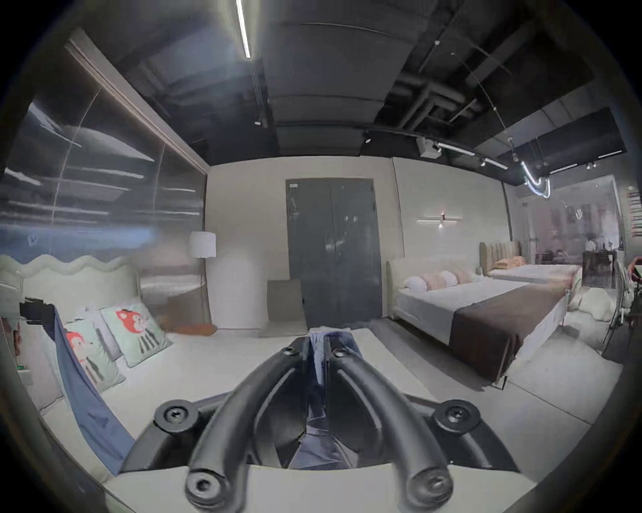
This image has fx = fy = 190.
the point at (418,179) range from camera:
3.006 m
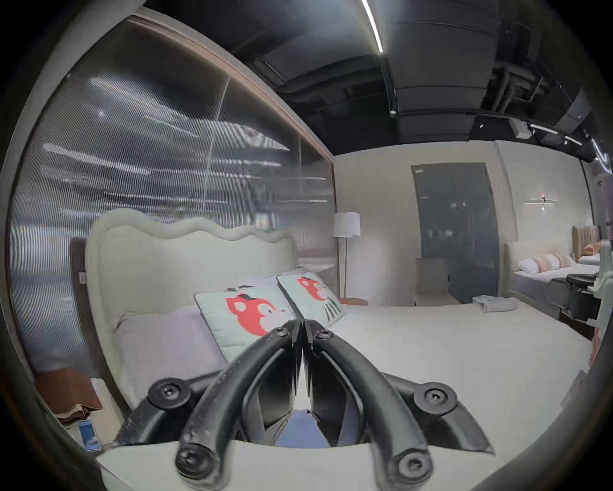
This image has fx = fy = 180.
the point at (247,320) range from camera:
0.591 m
